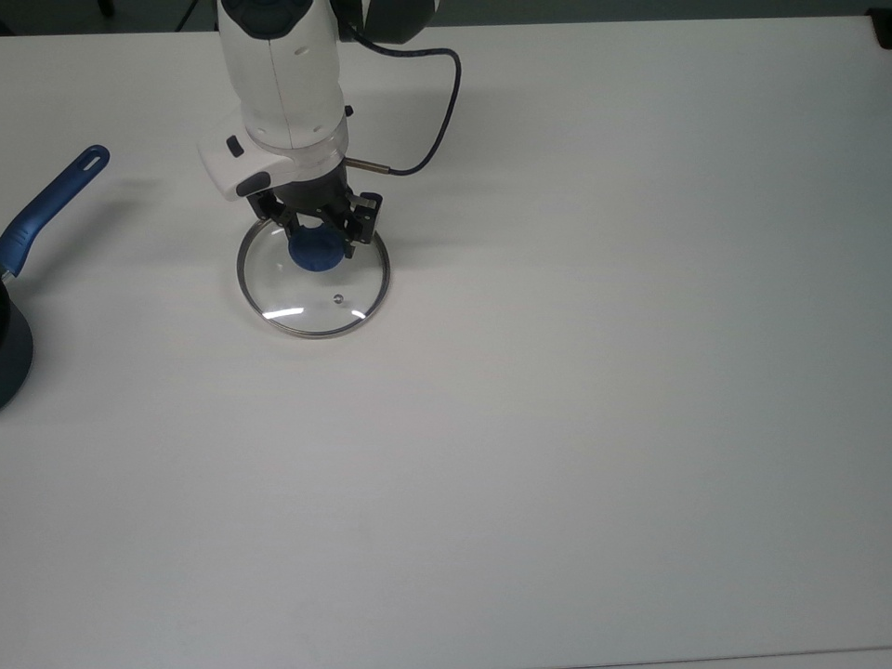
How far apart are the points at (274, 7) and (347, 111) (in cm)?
16.7
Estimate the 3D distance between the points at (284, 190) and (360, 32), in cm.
15.8
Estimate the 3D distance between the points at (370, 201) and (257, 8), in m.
0.259
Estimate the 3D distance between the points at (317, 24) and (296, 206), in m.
0.215
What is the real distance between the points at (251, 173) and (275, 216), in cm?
17.4
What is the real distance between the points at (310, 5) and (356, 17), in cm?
8.9
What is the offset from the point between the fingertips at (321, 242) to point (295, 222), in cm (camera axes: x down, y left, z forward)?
-2.0, 2.8, -1.6
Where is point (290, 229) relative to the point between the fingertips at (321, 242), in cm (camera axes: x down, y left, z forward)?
-1.2, 3.1, -2.4
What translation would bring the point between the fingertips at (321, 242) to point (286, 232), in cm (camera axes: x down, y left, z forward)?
-0.8, 3.6, -2.3
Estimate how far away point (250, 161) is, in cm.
69.9
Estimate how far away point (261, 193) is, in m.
0.831
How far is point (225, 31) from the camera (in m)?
0.597
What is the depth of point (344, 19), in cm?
66.9
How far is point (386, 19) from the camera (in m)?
0.670
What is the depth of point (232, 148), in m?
0.707
